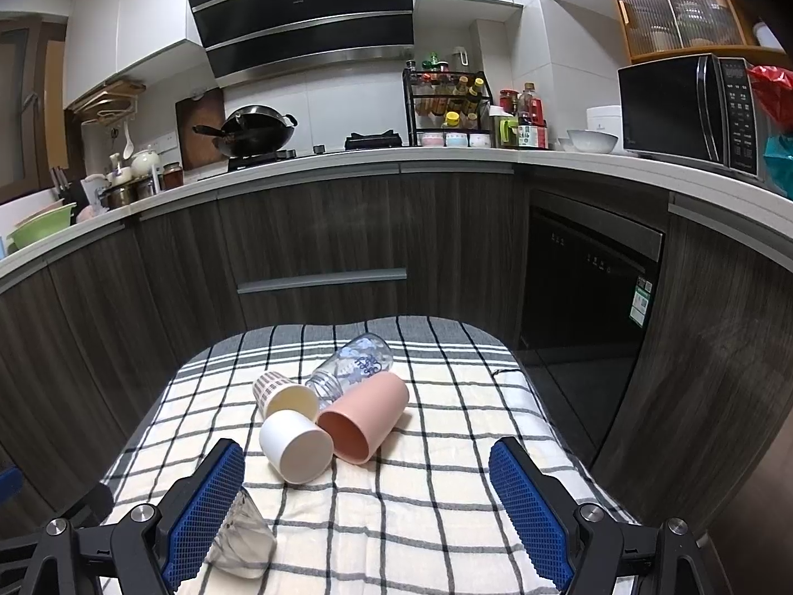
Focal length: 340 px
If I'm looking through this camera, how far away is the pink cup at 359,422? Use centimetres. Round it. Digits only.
34
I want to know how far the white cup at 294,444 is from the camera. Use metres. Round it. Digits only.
0.33
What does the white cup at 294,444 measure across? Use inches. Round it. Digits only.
3
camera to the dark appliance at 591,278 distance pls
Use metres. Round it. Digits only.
0.63
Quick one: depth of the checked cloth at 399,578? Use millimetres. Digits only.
249
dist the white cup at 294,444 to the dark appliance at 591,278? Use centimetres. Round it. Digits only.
68
